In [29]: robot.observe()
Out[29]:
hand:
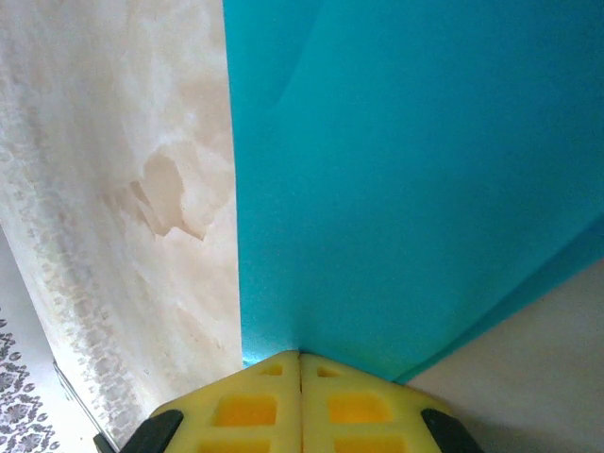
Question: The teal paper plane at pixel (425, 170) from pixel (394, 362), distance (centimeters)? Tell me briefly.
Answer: The distance is about 4 cm.

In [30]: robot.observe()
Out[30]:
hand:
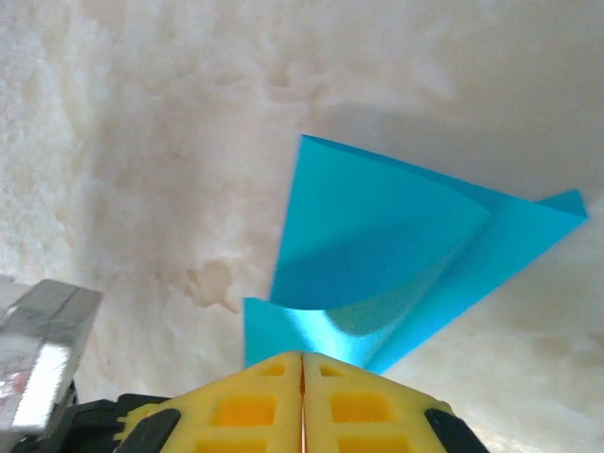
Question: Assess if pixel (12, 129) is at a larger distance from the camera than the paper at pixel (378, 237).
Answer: Yes

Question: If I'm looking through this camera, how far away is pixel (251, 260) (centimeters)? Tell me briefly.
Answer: Roughly 18 cm.

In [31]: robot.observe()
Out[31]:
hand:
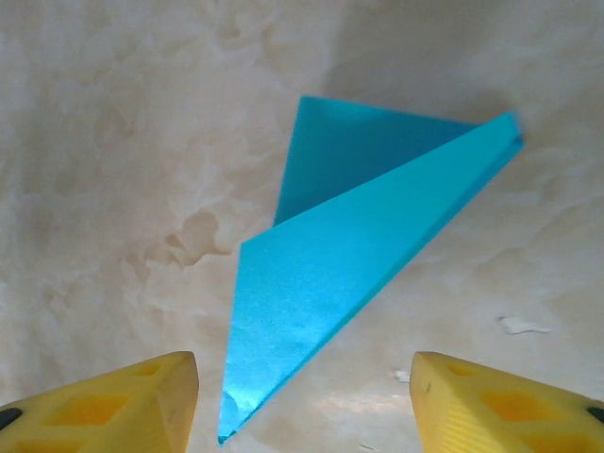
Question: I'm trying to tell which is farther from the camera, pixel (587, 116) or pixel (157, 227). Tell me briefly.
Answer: pixel (157, 227)

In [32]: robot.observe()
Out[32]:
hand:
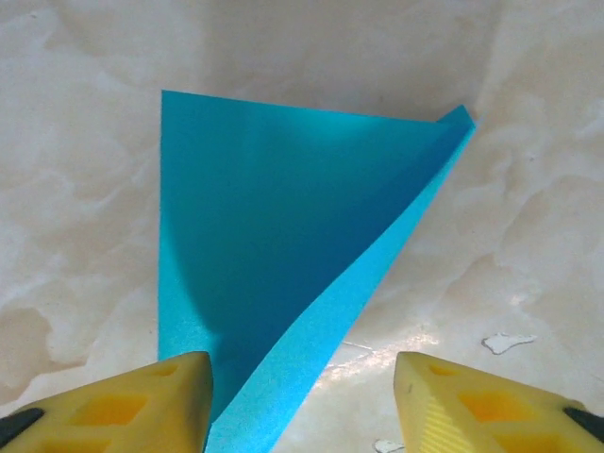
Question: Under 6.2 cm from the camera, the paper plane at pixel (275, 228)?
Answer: No

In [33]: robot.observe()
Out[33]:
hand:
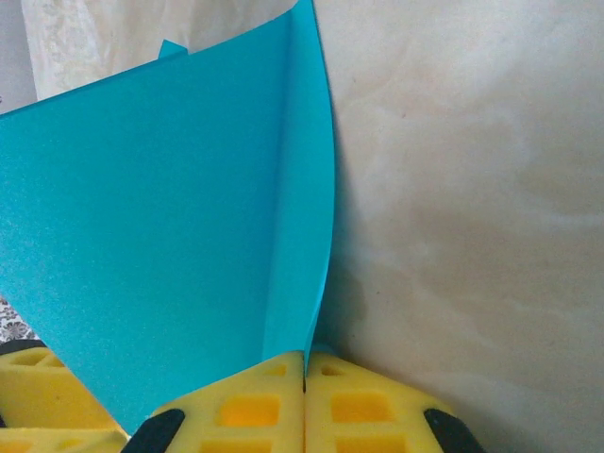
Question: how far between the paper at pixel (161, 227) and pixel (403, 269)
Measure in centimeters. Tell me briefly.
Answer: I'd say 7 cm.

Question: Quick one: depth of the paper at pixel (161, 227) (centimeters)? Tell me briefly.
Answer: Approximately 10 cm.

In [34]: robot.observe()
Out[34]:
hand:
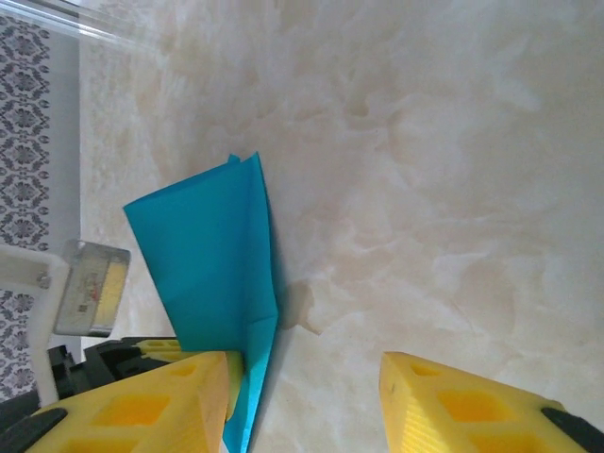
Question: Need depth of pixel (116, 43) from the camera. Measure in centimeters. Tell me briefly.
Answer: 45 cm, roughly.

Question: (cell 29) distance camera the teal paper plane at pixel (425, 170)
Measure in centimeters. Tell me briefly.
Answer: The camera is 6 cm from the teal paper plane at pixel (425, 170).

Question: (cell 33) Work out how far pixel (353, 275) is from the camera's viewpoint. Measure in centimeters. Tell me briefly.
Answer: It's about 8 cm away.

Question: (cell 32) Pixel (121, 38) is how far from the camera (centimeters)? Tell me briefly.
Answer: It's roughly 10 cm from the lens.

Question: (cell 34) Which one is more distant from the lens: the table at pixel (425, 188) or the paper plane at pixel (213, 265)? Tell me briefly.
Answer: The paper plane is further away.

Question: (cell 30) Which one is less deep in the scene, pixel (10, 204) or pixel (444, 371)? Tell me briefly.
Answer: Pixel (444, 371) is closest.

